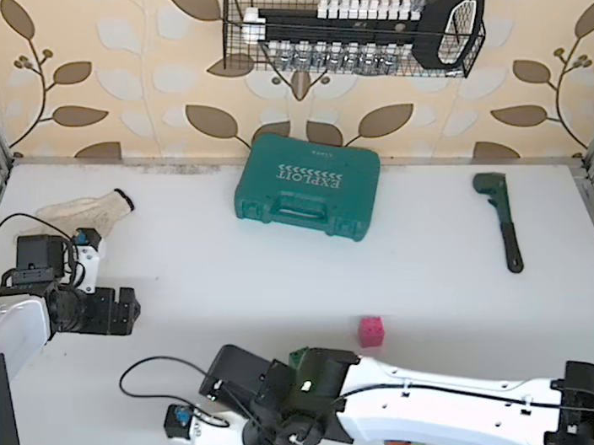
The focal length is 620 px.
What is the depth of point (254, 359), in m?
0.633
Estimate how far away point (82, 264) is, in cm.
85.8
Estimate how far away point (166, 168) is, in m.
1.219
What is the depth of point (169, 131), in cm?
120.8
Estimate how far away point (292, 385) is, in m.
0.593
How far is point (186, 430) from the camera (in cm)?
68.4
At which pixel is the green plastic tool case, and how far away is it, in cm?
(314, 184), 112.9 cm
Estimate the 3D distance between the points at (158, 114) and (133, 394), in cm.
65.6
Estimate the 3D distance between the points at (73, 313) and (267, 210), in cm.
41.6
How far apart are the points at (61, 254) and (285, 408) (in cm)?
37.6
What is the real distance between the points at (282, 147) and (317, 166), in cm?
9.8
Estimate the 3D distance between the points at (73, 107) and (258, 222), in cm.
41.0
